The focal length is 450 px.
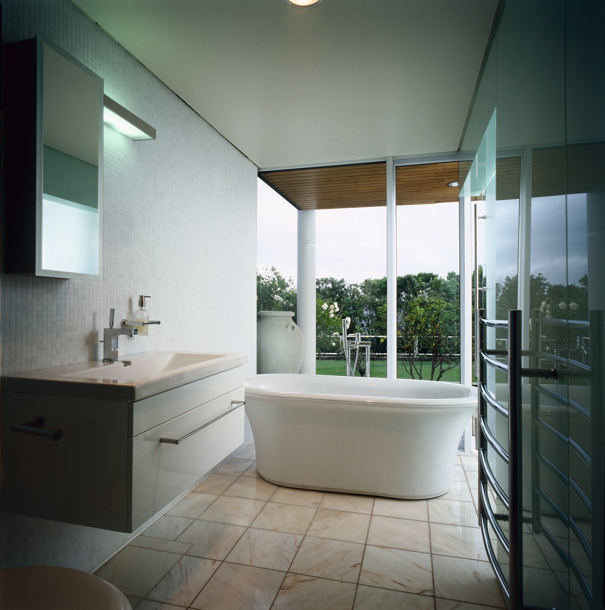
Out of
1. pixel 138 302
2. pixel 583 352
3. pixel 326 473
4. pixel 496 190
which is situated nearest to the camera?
pixel 583 352

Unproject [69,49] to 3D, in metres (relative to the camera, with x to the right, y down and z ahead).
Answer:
(-1.04, -1.14, 2.02)

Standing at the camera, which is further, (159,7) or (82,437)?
(159,7)

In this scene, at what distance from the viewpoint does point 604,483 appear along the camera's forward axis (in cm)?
92

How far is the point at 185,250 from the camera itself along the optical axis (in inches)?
118

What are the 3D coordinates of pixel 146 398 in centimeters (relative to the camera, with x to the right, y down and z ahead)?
(-54, 32, 157)

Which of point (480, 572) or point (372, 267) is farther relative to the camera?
point (372, 267)

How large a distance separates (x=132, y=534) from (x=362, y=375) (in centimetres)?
229

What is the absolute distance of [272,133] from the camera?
138 inches

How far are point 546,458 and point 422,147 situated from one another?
3.09 metres

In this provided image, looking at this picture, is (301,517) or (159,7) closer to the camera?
(159,7)

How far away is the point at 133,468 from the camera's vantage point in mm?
1502

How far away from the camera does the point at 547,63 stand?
4.19 ft

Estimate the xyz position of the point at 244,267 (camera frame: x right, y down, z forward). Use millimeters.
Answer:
(-513, -331, 3990)

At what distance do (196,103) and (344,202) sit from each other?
1720 mm

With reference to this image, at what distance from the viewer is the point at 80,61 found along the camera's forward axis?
6.88 ft

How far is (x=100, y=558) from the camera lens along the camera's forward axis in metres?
2.15

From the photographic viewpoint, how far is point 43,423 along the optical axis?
1555 mm

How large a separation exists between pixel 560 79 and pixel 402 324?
3022 mm

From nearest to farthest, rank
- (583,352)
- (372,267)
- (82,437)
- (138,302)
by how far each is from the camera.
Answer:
(583,352) → (82,437) → (138,302) → (372,267)

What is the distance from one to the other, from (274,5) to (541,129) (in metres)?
1.37

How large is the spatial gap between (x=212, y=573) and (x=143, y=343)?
3.96 feet

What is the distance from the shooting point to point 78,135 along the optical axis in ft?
6.22
